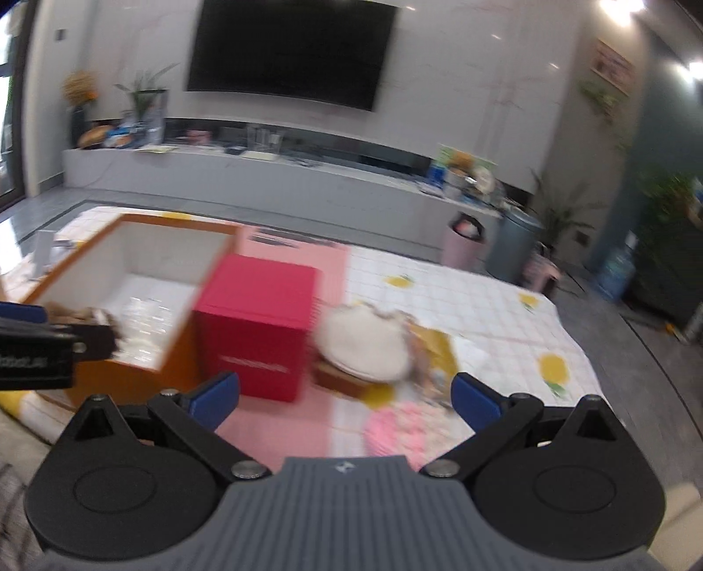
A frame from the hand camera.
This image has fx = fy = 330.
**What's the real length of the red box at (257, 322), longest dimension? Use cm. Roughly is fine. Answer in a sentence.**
The longest measurement of the red box at (257, 322) is around 16 centimetres.

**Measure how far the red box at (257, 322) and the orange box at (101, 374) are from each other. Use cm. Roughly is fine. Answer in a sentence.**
As the crow flies, the red box at (257, 322) to the orange box at (101, 374) is 15 centimetres.

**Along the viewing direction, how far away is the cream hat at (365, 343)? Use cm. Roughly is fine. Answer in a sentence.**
The camera sees the cream hat at (365, 343) at a depth of 41 centimetres.

